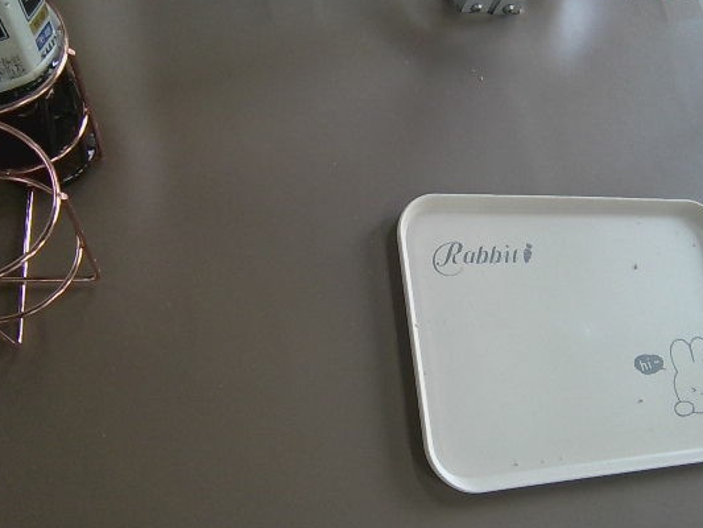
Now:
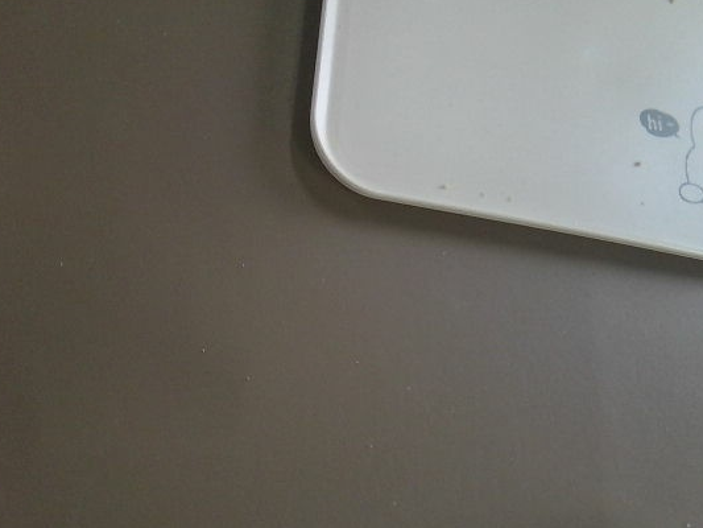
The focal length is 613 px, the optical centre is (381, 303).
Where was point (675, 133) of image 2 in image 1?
[662, 367]
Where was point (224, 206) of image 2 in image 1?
[383, 526]
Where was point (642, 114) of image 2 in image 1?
[636, 361]
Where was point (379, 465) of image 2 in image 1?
out of view
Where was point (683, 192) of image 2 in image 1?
[678, 409]
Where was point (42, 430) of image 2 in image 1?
out of view
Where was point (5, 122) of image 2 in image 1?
[244, 513]
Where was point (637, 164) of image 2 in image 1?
[640, 400]
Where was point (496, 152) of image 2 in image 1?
[544, 426]
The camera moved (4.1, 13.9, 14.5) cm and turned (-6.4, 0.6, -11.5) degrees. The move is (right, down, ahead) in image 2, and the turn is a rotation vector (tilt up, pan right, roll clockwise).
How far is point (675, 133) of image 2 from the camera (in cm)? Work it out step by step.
Same point in image 1: (662, 367)
Lens distortion: small
Without the rotation = (662, 367) rotated by (6.4, -0.6, 11.5) degrees = (640, 352)
Disparity in y = 352 - 133 = 219 px
Pixels from centre = 352 - 303 = 49 px
Depth = (focal length × move down - pixels from centre × move ahead) / disparity = (613 × 13.9 - 49 × 14.5) / 219 = (8520.7 - 710.5) / 219 = 7810.2 / 219 = 35.7 cm
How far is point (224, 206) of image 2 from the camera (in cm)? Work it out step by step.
Same point in image 1: (383, 526)
Lens distortion: small
Without the rotation = (383, 526) rotated by (6.4, -0.6, 11.5) degrees = (340, 447)
Disparity in y = 447 - 206 = 241 px
Pixels from centre = 447 - 303 = 144 px
Depth = (focal length × move down - pixels from centre × move ahead) / disparity = (613 × 13.9 - 144 × 14.5) / 241 = (8520.7 - 2088) / 241 = 6432.7 / 241 = 26.7 cm
